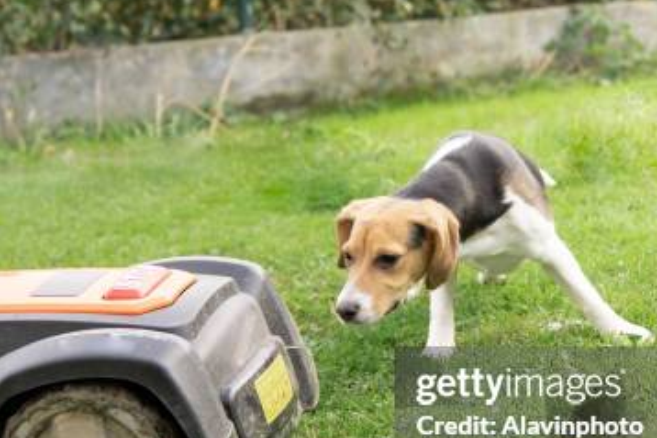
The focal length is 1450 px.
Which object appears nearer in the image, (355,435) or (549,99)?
(355,435)

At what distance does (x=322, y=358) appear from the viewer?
481 cm

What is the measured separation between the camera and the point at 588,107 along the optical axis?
8.83 meters

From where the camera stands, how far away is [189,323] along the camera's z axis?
3.44m

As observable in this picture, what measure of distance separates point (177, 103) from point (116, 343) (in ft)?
21.9

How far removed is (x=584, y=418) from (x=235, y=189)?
13.2 feet

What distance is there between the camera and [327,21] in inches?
412

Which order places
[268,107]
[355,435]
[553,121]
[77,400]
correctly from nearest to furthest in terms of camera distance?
[77,400], [355,435], [553,121], [268,107]

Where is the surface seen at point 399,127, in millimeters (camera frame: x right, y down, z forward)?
(439, -570, 9074)

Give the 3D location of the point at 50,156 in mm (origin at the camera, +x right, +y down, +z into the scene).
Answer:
(-1736, -390, 9046)

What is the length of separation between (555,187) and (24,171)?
3409mm

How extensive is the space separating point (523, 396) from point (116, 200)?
3.93 meters

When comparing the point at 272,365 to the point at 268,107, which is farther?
the point at 268,107

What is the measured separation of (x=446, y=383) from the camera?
438 cm

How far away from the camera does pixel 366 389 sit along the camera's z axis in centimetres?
450

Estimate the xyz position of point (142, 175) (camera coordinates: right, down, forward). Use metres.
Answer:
(-1.07, -0.25, 8.32)

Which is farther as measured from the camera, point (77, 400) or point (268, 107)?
point (268, 107)

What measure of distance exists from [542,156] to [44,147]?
3413 mm

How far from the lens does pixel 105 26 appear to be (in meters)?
9.99

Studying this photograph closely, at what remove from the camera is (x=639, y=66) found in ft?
34.3

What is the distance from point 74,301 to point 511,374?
58.2 inches

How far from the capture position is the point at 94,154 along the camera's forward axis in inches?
355

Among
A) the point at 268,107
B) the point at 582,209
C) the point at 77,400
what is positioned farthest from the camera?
the point at 268,107
